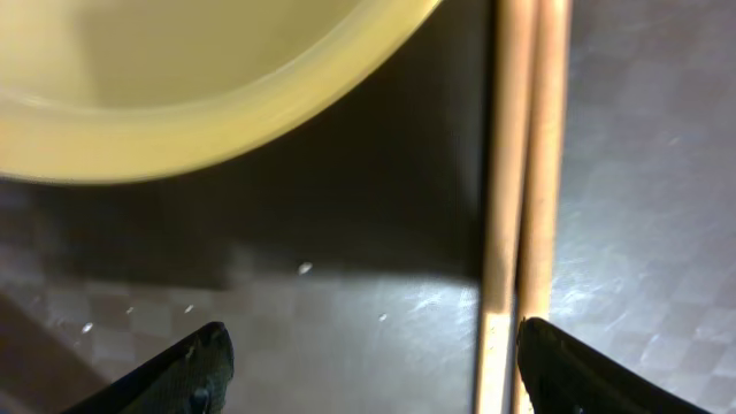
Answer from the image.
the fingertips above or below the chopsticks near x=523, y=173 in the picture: below
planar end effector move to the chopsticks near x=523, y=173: 41 mm to the right, 37 mm up
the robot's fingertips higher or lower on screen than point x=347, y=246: lower
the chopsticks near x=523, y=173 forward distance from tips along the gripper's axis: 22 mm
